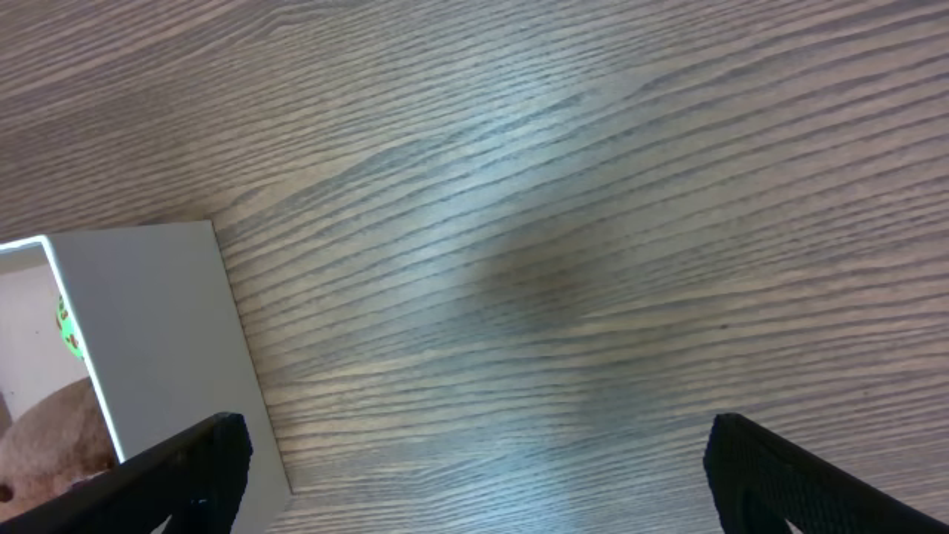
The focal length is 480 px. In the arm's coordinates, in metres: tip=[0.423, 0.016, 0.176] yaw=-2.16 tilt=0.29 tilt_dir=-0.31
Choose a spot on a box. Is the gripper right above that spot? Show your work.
Box: at (137, 276)
Spot straight below the gripper: (497, 279)
Error right in the image: about -0.168 m
Error up in the image: about 0.008 m
Image right, in the arm's axes = (cos(yaw), sin(yaw)) = (cos(-2.16), sin(-2.16)) = (-0.556, -0.831)
Image up, in the arm's axes = (-sin(yaw), cos(yaw)) = (0.831, -0.556)
Move = error right * image right + error up * image up = -0.168 * (-0.556, -0.831) + 0.008 * (0.831, -0.556) = (0.100, 0.135) m
Target = tip + move = (0.423, 0.016) + (0.100, 0.135) = (0.523, 0.151) m
Distance to move = sqrt(0.100^2 + 0.135^2) = 0.168 m
Lined up (within 0.02 m)? 0.168 >= 0.02, so no
